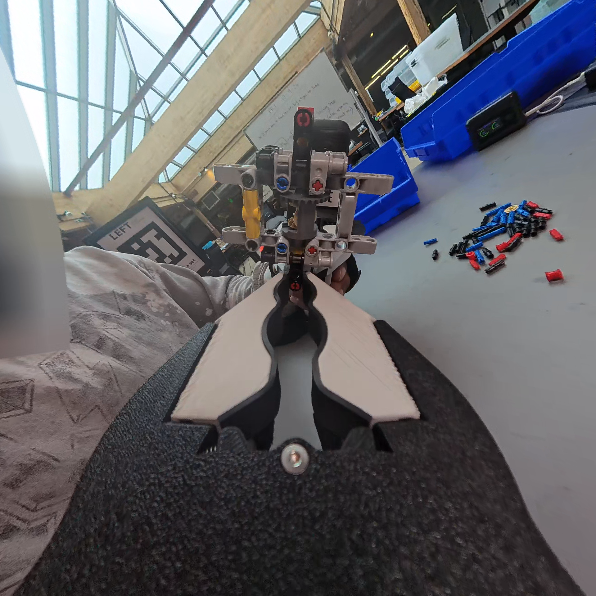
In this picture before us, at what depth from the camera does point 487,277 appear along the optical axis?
0.230m

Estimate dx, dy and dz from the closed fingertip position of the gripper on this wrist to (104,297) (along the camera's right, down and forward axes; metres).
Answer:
(-0.237, 0.014, 0.154)

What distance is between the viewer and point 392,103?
4706 millimetres

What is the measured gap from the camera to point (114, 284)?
33.5cm

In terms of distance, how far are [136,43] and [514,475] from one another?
7565mm

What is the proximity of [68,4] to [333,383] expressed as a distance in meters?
6.902

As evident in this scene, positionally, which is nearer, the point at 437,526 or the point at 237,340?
the point at 437,526

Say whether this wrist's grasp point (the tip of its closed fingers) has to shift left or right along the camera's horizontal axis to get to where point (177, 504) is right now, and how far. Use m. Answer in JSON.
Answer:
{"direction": "left", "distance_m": 0.022}

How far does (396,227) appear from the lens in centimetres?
46.1

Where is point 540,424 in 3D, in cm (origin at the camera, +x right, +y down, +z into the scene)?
(12.7, 6.6, 13.1)

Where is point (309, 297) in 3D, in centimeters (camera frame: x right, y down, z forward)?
(0.6, 0.0, 12.3)

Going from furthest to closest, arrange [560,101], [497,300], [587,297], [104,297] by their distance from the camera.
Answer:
[560,101], [104,297], [497,300], [587,297]

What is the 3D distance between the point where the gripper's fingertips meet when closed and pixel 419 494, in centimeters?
12.0

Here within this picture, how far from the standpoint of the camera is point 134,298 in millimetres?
336

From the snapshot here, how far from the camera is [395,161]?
66.0cm

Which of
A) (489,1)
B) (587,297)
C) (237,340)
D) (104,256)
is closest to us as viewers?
(237,340)

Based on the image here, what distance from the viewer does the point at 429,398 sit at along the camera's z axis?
6.8 cm

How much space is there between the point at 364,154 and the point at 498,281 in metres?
3.828

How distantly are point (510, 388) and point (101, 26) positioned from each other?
735.0 cm

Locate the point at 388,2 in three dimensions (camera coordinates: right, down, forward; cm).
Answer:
(177.8, -580.3, 491.3)

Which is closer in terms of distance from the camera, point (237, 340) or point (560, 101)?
point (237, 340)

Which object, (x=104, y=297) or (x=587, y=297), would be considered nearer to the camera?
(x=587, y=297)

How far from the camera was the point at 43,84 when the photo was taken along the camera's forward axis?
13.599ft

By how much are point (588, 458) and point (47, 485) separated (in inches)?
12.32

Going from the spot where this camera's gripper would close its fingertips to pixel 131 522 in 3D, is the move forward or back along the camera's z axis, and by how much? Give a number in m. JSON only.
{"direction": "back", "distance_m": 0.110}

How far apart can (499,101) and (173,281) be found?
626mm

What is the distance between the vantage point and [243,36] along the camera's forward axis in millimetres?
4232
